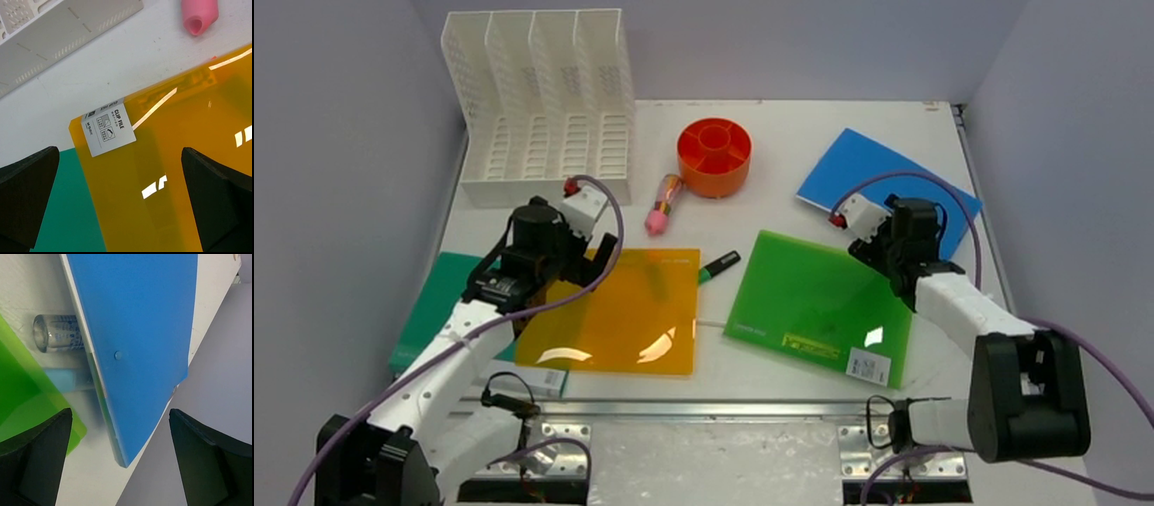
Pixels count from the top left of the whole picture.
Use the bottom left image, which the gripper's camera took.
is the blue folder at pixel x=136, y=333 left of the jaws
Answer yes or no.
No
Tell me the along-axis distance from the gripper's tips to the blue folder at pixel x=136, y=333.
3.4in
